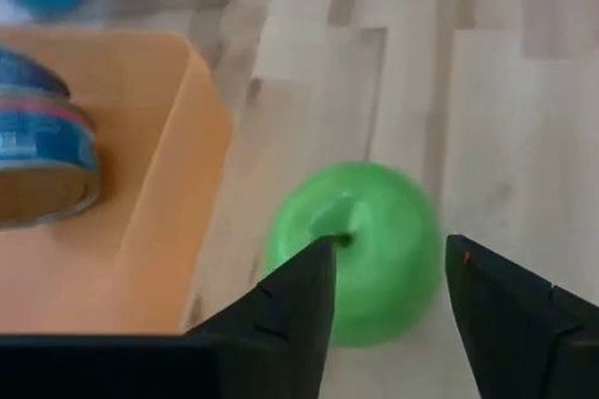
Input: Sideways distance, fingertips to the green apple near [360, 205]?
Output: left: 9 millimeters
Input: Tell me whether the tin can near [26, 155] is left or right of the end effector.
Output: left
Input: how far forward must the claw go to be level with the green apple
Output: 51 millimeters
